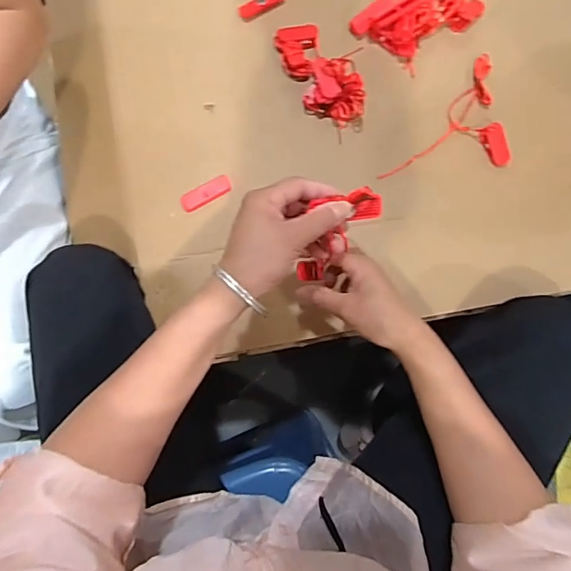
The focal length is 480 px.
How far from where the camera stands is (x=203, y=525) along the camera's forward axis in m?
0.48

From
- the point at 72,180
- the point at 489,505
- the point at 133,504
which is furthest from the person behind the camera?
the point at 72,180

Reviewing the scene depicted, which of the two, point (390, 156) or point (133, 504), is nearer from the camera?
point (133, 504)

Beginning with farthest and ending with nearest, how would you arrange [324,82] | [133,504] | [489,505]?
[324,82] > [489,505] > [133,504]

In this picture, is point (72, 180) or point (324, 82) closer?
point (324, 82)

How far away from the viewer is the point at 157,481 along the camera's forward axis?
84.7 cm

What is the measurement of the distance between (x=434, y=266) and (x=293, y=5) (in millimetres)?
365

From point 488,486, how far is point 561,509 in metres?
0.06

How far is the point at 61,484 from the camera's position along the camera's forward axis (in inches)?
12.80

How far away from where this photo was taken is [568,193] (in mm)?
559

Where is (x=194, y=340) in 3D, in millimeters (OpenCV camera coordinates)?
(-68, 40, 355)

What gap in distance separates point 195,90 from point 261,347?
321 millimetres

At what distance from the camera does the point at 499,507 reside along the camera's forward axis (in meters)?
0.39

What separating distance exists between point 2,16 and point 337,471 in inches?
22.40

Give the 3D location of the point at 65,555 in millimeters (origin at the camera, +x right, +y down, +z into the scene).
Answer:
(-134, 164, 293)

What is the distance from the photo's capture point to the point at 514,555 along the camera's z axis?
365 millimetres

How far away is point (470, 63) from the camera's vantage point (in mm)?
587

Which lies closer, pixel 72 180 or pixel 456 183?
pixel 456 183

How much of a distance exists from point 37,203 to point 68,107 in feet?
0.45

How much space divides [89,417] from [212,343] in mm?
104

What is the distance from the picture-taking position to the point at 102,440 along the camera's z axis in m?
0.34

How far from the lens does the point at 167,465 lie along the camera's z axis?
2.834 ft

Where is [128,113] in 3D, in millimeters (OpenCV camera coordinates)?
(-192, -210, 589)
